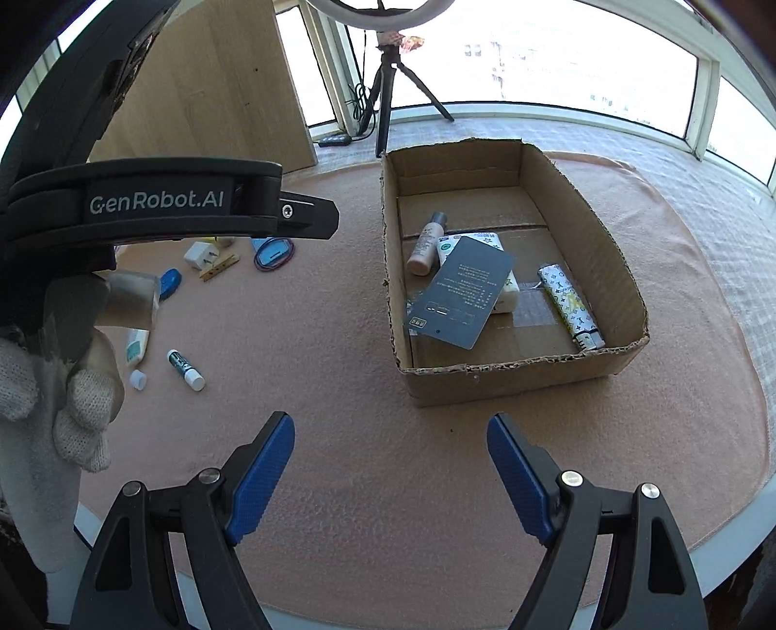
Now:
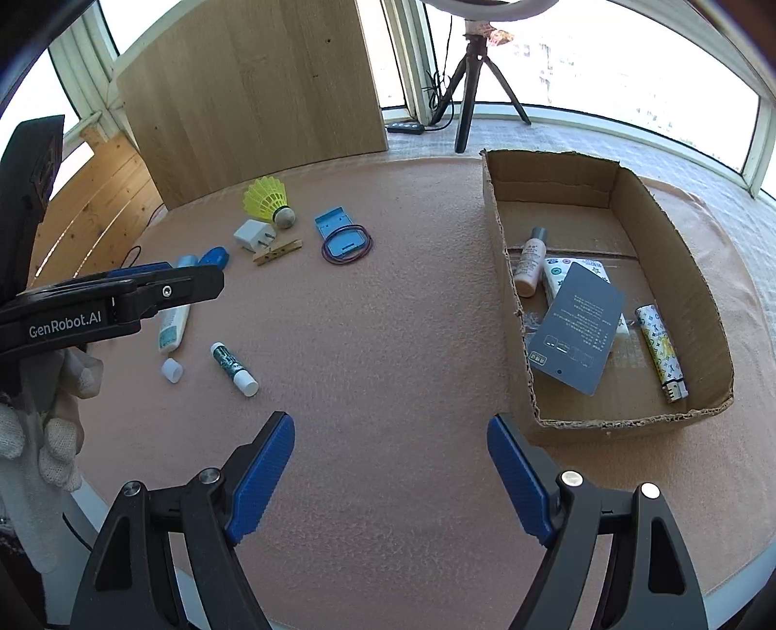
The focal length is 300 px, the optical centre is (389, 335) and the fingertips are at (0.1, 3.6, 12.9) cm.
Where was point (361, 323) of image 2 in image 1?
[282, 318]
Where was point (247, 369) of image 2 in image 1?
[195, 368]
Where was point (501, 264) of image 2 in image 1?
[390, 249]
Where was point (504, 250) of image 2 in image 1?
[397, 237]
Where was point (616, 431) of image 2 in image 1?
[488, 377]
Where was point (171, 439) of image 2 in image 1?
[140, 439]
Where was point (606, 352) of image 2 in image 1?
[489, 309]
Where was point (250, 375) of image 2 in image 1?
[197, 373]
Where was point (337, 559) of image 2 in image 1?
[271, 523]
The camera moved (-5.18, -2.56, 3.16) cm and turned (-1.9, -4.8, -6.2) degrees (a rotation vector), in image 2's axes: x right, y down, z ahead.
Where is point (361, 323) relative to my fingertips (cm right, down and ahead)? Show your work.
In image 1: (282, 318)
Lens distortion: too large to triangulate
Depth by eye ≈ 24.6 cm
Right of the camera = (x - centre x) × depth / focal length = (361 - 389) × 24.6 / 300 = -2.3 cm
Down from the camera = (y - centre y) × depth / focal length = (323 - 335) × 24.6 / 300 = -1.0 cm
From the fingertips = (right, down, depth) - fingertips = (-2.3, -1.0, 24.6) - (0.1, 3.6, 12.9) = (-2.4, -4.6, 11.7) cm
Would closing now pinch that exact spot? no
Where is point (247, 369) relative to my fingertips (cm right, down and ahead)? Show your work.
In image 1: (195, 368)
Lens distortion: noticeable, but triangulation still works here
Without the rotation = (195, 368) rotated by (1.9, 4.8, 6.2) degrees = (227, 338)
Parallax in y = 338 - 369 = -31 px
Pixels from centre = 338 - 335 = 3 px
Depth = (focal length × move down - pixels from centre × move ahead) / parallax = (300 × (-2.56) - 3 × 3.16) / (-31) = (-768 - 9.48) / (-31) = -777.48 / (-31) = 25.1 cm
Right of the camera ≈ -13.0 cm
Down from the camera ≈ 3.0 cm
From the fingertips = (right, down, depth) - fingertips = (-13.0, 3.0, 25.1) - (0.1, 3.6, 12.9) = (-13.1, -0.6, 12.2) cm
Would closing now pinch that exact spot? no
